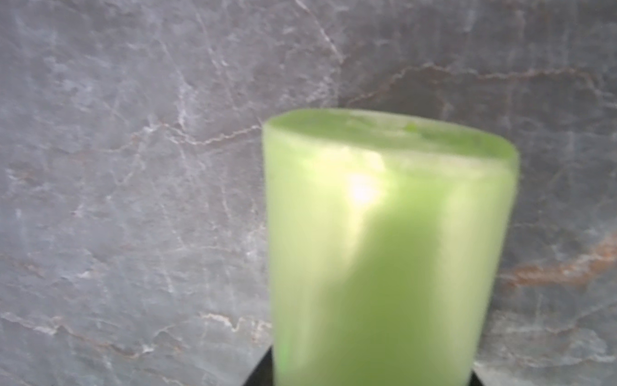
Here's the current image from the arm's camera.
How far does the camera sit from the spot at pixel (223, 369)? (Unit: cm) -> Approx. 13cm.
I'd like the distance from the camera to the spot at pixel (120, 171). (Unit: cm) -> Approx. 12cm.
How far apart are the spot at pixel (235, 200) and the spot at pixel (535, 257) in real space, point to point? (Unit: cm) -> Approx. 9cm.
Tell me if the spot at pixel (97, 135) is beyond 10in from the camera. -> No.
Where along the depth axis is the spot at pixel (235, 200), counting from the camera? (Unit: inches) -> Approx. 4in.
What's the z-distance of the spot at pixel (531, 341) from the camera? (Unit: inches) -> Approx. 3in.
